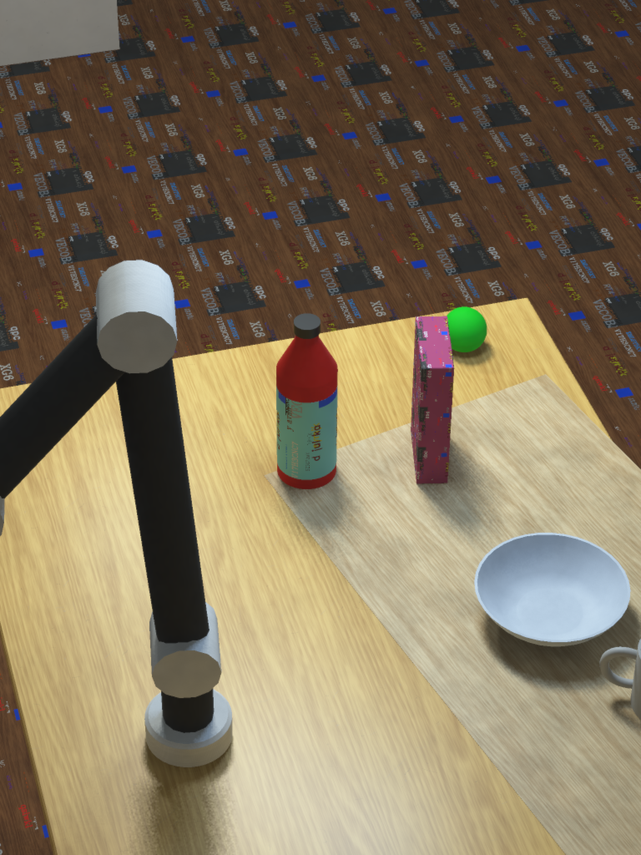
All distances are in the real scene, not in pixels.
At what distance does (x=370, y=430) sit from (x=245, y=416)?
153 mm

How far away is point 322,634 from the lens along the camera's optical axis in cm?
238.1

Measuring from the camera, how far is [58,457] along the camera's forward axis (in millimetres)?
2599

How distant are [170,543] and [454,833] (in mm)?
418

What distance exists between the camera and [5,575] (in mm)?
2448

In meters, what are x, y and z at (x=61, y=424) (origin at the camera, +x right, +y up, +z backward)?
(-0.226, 0.003, -1.917)

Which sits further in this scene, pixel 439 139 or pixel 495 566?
pixel 439 139

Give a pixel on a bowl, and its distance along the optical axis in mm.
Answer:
(552, 589), 2430 mm

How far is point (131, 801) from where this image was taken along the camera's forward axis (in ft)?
7.227

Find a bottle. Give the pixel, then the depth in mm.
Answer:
(306, 408), 2479 mm

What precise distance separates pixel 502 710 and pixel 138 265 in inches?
26.72

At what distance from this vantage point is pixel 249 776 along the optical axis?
2228 millimetres

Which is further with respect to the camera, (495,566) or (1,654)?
(1,654)

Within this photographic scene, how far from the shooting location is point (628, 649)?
2271 mm

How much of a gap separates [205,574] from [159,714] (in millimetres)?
245

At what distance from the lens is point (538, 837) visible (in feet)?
7.126

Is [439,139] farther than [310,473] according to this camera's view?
Yes

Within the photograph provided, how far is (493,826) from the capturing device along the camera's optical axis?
85.91 inches

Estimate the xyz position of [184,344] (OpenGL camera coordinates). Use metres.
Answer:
(-0.242, 0.148, -3.925)
